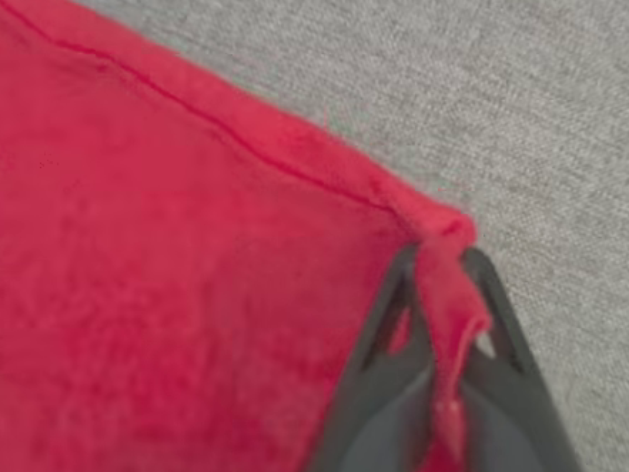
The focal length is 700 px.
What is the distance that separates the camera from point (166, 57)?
141 millimetres

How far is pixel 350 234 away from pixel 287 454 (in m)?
0.042

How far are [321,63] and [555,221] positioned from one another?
0.189 ft

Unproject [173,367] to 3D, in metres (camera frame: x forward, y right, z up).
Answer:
(0.137, -0.026, -0.024)

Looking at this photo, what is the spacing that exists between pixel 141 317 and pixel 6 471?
1.44 inches

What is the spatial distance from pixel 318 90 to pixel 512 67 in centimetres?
4.1

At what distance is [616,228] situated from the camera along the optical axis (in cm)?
13.7

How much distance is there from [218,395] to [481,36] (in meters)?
0.089

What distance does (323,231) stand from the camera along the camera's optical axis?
137mm

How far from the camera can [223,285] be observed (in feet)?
0.450

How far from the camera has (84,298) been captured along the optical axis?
13.9 cm

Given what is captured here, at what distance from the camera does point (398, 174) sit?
0.140 metres

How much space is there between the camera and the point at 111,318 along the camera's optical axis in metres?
0.138

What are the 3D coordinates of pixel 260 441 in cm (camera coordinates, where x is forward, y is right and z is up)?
(13.4, -1.0, -3.8)

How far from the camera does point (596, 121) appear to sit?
140 mm

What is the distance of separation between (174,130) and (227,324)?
0.039m

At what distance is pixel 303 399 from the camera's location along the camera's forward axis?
13.4cm

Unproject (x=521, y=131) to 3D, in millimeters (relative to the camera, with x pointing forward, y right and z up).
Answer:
(140, 42, 21)
